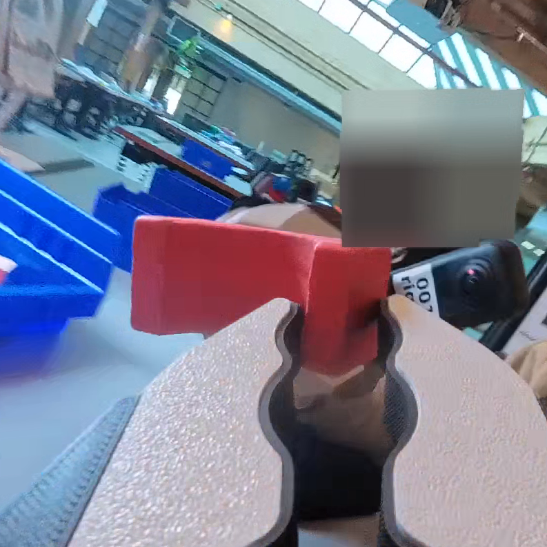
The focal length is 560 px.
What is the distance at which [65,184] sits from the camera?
4.288 ft

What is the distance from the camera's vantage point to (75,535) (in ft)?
0.231

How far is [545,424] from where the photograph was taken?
82 millimetres

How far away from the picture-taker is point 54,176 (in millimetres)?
1325

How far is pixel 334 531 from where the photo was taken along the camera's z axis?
1.327ft

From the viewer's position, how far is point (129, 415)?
0.091 meters

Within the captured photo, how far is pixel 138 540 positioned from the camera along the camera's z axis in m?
0.069
